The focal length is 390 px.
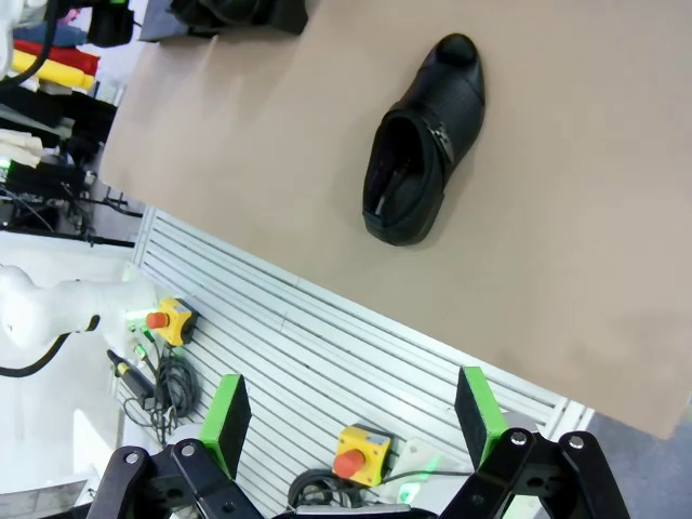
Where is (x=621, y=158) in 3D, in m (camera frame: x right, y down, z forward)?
(0.305, -0.121, 0.348)

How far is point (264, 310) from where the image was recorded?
0.73 metres

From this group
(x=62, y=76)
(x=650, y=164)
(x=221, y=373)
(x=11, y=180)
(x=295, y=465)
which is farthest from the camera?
(x=11, y=180)

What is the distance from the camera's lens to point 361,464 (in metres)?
0.53

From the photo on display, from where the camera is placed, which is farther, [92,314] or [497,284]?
[92,314]

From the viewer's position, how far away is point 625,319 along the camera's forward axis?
0.34 metres

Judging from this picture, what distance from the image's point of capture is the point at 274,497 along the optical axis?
2.306ft

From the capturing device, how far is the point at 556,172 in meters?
0.38

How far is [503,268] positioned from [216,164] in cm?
47.5

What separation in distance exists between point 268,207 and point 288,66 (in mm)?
231

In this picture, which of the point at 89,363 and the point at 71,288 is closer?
the point at 71,288

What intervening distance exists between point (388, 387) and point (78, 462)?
1033mm

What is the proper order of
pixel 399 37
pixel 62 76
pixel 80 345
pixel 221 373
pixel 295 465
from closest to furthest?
pixel 399 37 → pixel 295 465 → pixel 221 373 → pixel 62 76 → pixel 80 345

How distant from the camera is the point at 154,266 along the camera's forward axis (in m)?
0.90

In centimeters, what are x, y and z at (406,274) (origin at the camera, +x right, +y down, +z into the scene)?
(7.2, 0.8, 46.3)

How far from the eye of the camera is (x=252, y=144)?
0.59 m

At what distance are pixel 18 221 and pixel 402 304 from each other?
140.49 inches

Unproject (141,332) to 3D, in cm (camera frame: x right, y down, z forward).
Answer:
(-47.2, 15.0, 81.9)

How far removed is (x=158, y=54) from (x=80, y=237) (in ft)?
2.00

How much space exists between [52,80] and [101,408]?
5.723ft

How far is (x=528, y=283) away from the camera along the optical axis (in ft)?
1.30

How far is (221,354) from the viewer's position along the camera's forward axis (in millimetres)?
778

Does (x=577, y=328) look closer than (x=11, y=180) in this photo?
Yes
